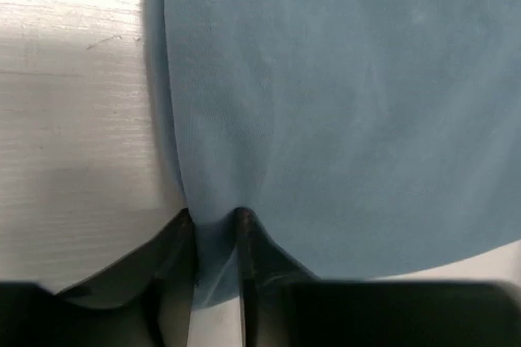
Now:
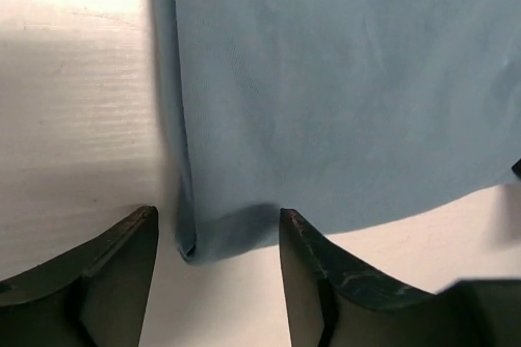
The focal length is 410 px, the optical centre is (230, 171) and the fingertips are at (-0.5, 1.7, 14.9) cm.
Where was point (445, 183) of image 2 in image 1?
[467, 235]
